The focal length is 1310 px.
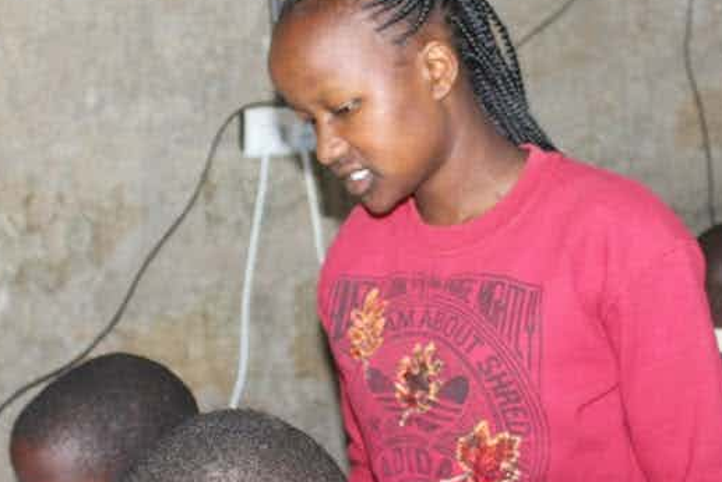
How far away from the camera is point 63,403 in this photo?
5.61 ft

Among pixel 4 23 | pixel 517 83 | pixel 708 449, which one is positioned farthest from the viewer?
pixel 4 23

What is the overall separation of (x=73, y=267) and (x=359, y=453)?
1.04 meters

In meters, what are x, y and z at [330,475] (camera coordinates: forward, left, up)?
(1.30, 0.03, -0.23)

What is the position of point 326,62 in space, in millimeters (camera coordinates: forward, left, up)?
(1438, 38, 195)

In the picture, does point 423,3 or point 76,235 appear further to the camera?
point 76,235

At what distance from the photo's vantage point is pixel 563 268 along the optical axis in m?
1.43

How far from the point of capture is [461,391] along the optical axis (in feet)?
4.90

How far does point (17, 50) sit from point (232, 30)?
1.47ft

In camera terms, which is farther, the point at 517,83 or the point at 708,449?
the point at 517,83

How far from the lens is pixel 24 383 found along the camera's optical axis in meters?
2.54

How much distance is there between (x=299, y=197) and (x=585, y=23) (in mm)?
932

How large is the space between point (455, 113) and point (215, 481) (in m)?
0.54

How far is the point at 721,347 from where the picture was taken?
220 centimetres

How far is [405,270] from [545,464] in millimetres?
293

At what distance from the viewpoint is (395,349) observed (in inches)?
61.3

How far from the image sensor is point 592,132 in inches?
131

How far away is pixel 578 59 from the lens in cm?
327

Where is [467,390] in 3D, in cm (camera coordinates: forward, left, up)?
(149, -12, -17)

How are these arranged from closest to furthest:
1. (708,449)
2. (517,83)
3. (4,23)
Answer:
(708,449), (517,83), (4,23)

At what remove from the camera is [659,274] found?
1.39 m

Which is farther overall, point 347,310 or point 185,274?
point 185,274

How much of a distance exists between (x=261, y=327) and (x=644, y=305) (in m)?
1.55
